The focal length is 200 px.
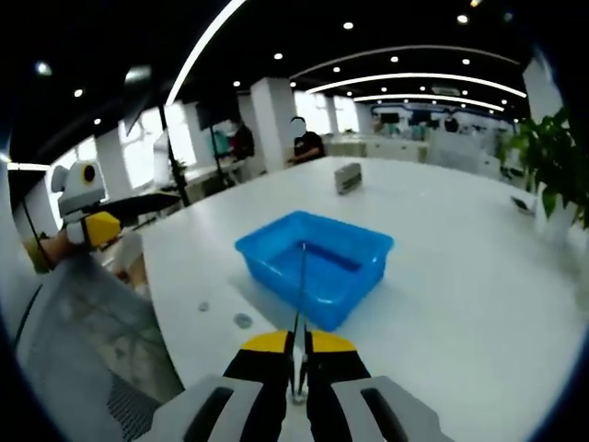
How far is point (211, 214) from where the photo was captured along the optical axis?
56.1cm

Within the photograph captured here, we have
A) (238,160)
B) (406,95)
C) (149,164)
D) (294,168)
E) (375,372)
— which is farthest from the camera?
(406,95)

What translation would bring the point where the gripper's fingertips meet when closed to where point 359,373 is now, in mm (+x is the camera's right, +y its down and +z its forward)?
(19, -10, -68)

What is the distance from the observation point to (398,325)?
16.5 centimetres

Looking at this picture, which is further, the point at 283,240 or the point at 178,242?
the point at 178,242

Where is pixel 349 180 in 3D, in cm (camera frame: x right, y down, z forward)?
(14.4, -15.1, 51.4)

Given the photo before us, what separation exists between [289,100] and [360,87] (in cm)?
267.8

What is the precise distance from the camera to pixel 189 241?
0.412m

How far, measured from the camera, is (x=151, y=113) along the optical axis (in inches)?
101.37

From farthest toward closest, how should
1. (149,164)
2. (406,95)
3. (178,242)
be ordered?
(406,95) → (149,164) → (178,242)

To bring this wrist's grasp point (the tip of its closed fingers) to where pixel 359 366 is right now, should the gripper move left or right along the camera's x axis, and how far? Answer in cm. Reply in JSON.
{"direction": "right", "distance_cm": 2.1}

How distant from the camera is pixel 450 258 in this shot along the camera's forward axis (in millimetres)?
227

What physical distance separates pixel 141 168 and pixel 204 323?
4274mm

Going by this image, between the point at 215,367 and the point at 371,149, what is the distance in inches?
113.39

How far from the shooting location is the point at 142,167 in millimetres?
2838

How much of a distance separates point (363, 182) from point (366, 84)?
5.646 meters

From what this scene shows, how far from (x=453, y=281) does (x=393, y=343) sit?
0.126 m

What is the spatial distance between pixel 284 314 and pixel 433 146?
1.622 meters

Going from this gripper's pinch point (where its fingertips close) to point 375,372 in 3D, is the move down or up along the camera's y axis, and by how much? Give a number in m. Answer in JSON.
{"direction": "down", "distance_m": 0.056}

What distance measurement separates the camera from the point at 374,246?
0.730ft

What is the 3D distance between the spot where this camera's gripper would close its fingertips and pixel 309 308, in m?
0.054

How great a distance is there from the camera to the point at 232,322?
20.1 cm

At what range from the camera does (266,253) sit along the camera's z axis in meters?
0.290

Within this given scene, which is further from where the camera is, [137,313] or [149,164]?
[149,164]

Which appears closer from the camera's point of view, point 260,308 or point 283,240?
point 260,308

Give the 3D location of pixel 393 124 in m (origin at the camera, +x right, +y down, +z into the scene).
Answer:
(2.495, -2.877, 4.046)

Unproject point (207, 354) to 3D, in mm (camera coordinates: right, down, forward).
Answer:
(-95, 125, 163)
